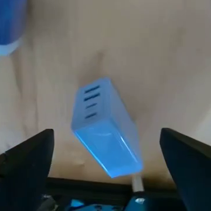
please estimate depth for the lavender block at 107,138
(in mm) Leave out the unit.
108
